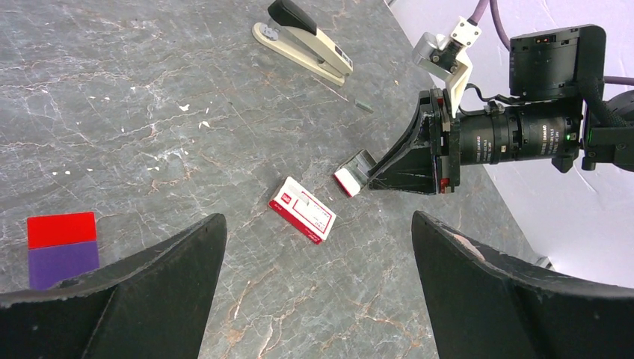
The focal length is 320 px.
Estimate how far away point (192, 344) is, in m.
0.109
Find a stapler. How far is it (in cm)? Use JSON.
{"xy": [291, 35], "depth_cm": 44.0}
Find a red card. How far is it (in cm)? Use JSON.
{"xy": [60, 229], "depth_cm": 19.0}
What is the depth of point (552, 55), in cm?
27.9
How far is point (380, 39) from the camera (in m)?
0.682
